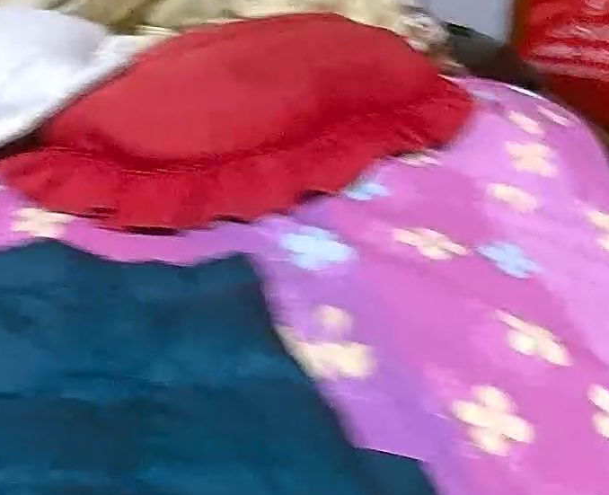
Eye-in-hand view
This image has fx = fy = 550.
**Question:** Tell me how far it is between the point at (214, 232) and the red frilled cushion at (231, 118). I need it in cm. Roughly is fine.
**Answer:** 9cm

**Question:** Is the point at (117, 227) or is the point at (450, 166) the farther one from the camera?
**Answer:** the point at (450, 166)

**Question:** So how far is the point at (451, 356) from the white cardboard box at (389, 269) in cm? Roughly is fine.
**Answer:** not in this picture

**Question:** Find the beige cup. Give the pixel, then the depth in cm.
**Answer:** beige cup not visible

